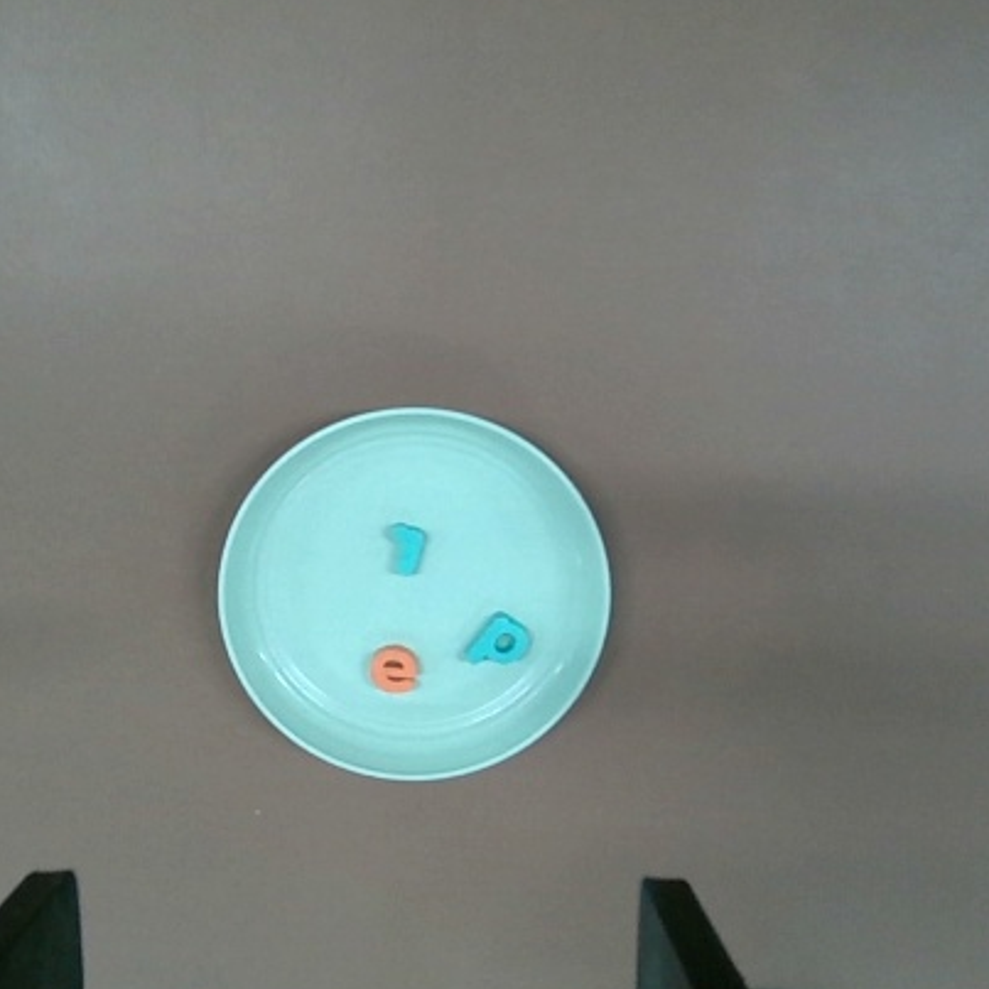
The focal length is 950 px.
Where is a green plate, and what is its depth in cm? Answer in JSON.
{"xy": [413, 595], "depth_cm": 50.3}
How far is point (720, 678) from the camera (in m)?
0.522
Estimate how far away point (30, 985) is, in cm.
13.1
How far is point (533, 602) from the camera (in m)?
0.504
